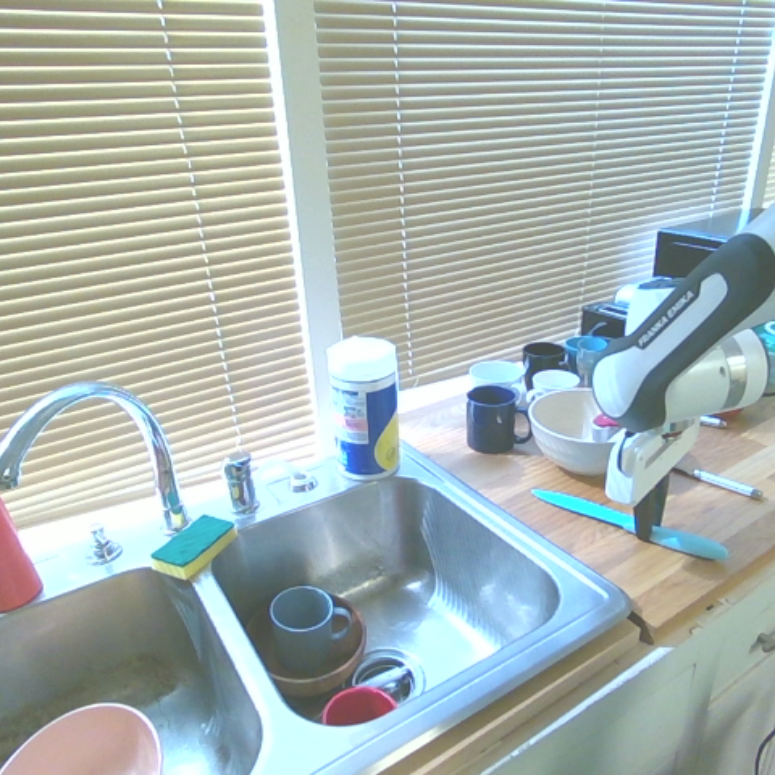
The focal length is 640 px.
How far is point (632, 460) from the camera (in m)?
0.744
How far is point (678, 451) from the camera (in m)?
0.838
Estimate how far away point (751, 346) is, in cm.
65.0
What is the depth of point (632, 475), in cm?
74.6
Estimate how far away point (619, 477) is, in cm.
75.7
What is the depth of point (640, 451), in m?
0.747
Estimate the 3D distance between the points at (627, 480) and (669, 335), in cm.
23.3
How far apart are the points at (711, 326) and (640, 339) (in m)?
0.082
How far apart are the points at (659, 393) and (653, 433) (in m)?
0.171
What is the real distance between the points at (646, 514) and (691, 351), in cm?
34.5
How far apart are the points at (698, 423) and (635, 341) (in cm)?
31.2
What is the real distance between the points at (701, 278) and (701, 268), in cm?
0.8
